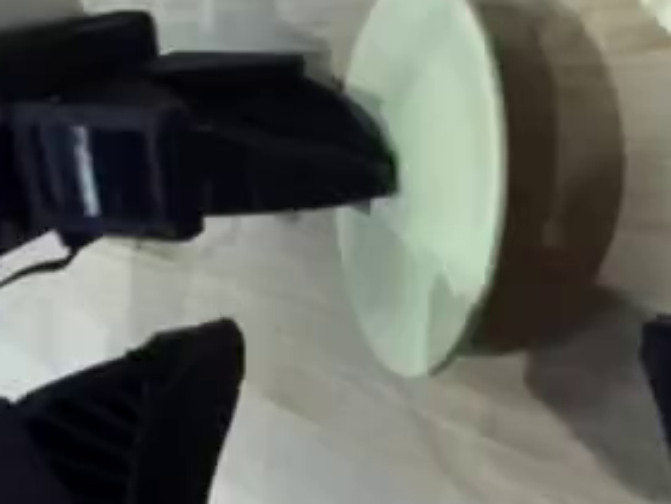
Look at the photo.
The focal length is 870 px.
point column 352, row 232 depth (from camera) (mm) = 292
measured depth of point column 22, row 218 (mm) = 249
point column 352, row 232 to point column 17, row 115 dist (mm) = 107
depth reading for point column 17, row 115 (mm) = 235
